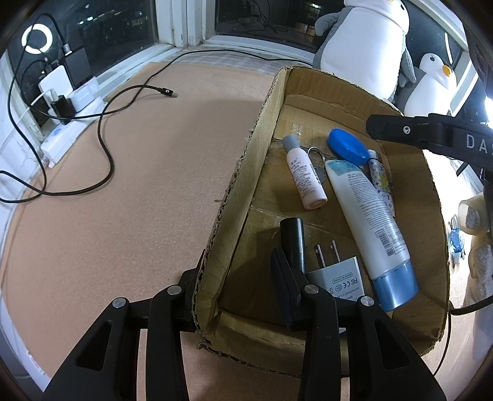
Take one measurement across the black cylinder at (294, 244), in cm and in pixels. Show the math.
True size ≈ 1.6 cm
Edges: (281, 246), (305, 244)
Apparent size = √((305 - 281)² + (246 - 244)²) = 24 px
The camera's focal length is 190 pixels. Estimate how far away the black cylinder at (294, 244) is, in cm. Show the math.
Distance from the camera = focal length × true size / apparent size = 190 × 1.6 / 24 = 12.7 cm
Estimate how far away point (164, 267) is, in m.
0.124
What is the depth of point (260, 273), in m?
0.123
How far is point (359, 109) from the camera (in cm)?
18.6
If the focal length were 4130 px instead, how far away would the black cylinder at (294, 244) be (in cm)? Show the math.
Distance from the camera = focal length × true size / apparent size = 4130 × 1.6 / 24 = 275.3 cm
